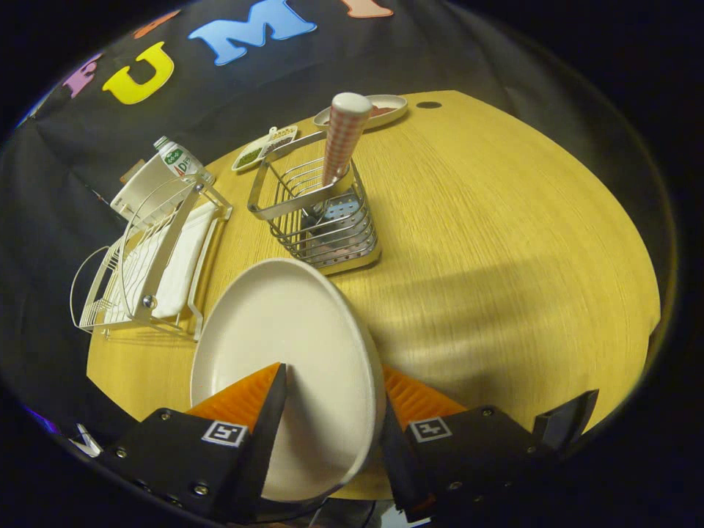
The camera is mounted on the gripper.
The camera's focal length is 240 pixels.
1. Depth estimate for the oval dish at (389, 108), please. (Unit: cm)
37.0
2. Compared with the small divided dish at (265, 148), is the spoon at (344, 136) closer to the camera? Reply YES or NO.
YES
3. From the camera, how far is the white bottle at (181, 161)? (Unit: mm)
381
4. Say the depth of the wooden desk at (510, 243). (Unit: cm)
16.7
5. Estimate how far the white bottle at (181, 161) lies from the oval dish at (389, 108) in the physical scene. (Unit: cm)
45.3
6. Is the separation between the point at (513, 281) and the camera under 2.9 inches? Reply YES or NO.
NO
